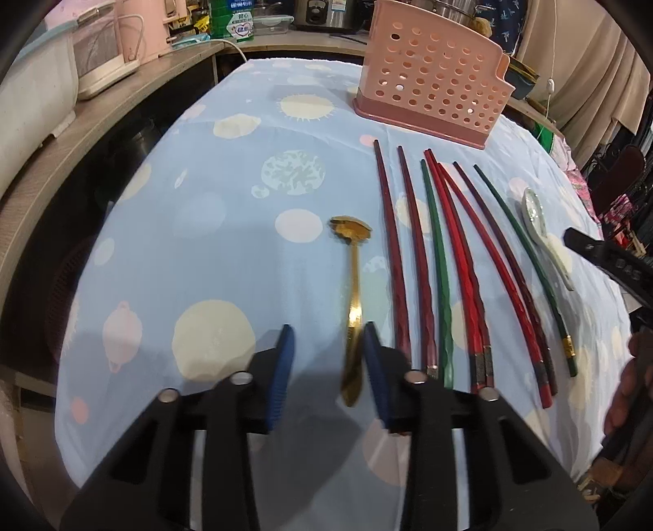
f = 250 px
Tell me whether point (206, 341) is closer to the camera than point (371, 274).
yep
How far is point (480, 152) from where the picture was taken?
approximately 24.9 cm
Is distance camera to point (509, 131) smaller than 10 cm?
nope
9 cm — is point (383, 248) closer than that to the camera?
nope
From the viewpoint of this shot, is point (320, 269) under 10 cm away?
nope
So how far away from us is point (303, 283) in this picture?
approximately 13.9 cm
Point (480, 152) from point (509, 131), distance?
approximately 22.6 cm
